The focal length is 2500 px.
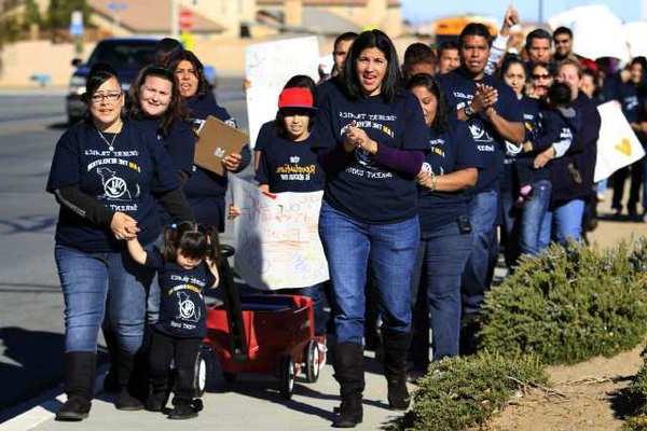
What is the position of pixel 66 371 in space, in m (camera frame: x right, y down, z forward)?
(-1.22, 0.74, 11.84)

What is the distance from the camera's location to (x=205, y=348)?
1303cm

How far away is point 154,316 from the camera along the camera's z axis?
12.6 meters

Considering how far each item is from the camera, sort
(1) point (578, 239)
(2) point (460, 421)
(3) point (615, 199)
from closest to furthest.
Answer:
(2) point (460, 421), (1) point (578, 239), (3) point (615, 199)

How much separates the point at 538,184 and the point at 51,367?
3955mm

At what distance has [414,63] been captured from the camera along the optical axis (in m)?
14.0

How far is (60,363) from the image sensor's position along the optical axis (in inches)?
588

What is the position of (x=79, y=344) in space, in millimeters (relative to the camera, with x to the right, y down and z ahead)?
(-1157, 610, 11820)

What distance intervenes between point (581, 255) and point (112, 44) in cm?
3369

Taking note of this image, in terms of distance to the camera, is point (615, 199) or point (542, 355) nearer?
point (542, 355)

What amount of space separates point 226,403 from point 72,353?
1233 millimetres

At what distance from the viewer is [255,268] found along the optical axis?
15215 millimetres

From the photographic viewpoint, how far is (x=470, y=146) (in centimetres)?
1329

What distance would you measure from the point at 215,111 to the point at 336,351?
3.11 metres

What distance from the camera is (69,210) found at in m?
11.8

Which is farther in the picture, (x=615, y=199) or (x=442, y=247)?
(x=615, y=199)

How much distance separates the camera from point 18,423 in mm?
11864

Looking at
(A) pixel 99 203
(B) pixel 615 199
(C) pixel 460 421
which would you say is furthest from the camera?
(B) pixel 615 199

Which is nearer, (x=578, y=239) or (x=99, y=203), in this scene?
(x=99, y=203)

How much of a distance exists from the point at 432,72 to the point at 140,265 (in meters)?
2.78

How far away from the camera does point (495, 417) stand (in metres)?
10.0

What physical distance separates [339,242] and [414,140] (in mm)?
607

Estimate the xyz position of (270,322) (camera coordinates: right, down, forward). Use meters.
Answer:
(-0.28, 0.57, 13.24)
